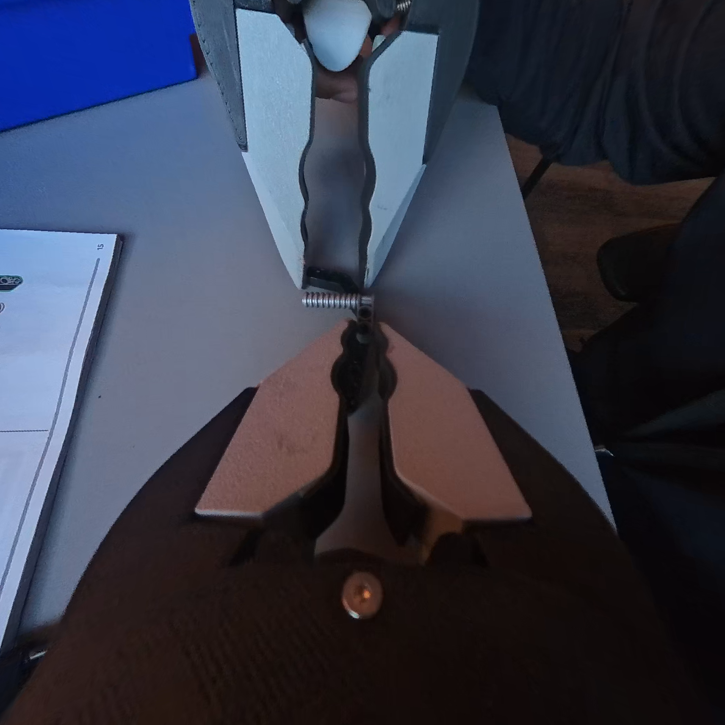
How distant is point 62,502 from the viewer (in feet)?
0.44

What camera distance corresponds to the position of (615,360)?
257mm

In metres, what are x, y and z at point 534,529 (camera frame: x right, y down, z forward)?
(0.031, 0.030, 0.063)

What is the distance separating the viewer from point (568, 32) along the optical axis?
23.2 centimetres

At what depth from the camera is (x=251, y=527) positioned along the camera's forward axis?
64 mm

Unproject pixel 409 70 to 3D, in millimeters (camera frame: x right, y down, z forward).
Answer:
(17, -108, 124)

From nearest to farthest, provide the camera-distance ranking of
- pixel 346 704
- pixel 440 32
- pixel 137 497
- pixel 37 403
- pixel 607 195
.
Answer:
1. pixel 346 704
2. pixel 137 497
3. pixel 440 32
4. pixel 37 403
5. pixel 607 195

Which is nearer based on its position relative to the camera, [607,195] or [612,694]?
[612,694]

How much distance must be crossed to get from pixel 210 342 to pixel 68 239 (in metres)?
0.09

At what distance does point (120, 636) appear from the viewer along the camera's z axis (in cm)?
5.0

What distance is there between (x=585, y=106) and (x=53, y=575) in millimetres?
429

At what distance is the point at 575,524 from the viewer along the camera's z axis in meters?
0.06

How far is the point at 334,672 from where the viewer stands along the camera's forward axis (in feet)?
0.14

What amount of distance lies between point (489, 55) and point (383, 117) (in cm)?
17.4

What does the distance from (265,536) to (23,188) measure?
230 millimetres

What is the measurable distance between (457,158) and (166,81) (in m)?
0.19

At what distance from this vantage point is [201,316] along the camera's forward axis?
0.17 m

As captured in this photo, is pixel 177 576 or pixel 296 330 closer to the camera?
pixel 177 576

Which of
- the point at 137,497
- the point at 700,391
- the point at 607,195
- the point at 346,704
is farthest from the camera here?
the point at 607,195

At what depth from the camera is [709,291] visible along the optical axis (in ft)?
0.63

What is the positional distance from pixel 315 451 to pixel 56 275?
0.17 m

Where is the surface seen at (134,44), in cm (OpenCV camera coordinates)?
(-12.6, -17.7, 18.8)

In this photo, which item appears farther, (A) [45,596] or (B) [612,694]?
(A) [45,596]
